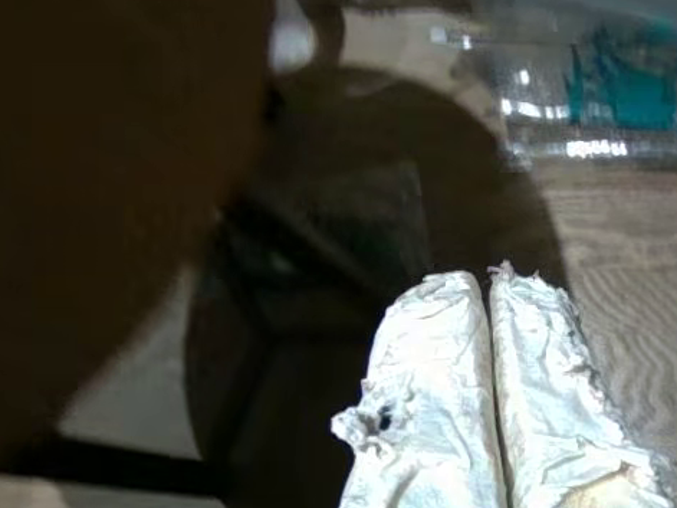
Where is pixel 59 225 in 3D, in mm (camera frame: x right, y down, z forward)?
(-86, -8, 299)

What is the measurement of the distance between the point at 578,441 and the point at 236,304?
772 mm

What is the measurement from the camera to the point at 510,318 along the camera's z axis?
0.10 m

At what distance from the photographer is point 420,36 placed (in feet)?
2.86

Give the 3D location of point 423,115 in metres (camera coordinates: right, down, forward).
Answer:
(0.078, -0.121, 0.849)

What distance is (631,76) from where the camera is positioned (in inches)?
27.85

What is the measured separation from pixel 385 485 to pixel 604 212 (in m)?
0.72

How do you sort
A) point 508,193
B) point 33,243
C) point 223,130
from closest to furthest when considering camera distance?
point 33,243 < point 223,130 < point 508,193

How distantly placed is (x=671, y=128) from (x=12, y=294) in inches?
22.44

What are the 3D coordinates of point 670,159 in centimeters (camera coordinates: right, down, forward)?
(27.0, -7.6, 74.5)

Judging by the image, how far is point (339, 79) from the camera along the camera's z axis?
0.89 m

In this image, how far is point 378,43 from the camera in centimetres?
88.4

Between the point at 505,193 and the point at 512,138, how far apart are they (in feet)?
0.16

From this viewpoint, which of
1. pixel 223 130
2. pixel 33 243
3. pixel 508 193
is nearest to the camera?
pixel 33 243

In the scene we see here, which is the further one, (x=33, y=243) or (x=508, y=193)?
(x=508, y=193)

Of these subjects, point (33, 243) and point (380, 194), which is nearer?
point (33, 243)

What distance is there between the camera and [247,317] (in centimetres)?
83.9

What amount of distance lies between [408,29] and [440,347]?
2.659 ft

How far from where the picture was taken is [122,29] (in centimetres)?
29.4

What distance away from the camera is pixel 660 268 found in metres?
0.74

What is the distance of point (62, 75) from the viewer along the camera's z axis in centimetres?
27.7

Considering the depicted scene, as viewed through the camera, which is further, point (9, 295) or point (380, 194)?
point (380, 194)

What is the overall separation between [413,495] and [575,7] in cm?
66.1
